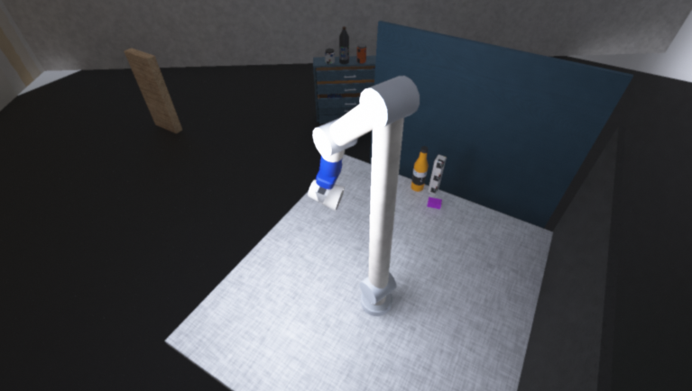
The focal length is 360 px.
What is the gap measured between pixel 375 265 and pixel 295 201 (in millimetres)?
1865

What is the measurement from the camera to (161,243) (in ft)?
8.479

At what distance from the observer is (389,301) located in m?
1.250

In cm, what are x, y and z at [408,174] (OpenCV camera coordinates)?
(38.0, -12.8, 219.1)

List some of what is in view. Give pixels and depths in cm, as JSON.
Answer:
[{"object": "bottle", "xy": [419, 170], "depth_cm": 159.4}]

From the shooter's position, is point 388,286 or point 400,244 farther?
point 400,244

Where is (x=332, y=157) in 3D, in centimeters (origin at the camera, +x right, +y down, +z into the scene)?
(-3.6, -10.8, 101.8)

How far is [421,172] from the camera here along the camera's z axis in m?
1.599

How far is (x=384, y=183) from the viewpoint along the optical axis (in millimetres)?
859

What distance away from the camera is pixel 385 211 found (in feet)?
3.028

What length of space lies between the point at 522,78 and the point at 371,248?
1.044 meters

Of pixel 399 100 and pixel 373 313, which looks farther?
pixel 373 313

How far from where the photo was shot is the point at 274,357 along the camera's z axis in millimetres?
1154

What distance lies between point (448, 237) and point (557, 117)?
70.3 cm

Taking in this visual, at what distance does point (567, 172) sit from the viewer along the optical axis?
1.665m

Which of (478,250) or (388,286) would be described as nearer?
(388,286)

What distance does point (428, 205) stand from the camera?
160.8 centimetres

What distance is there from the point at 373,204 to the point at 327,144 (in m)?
0.200
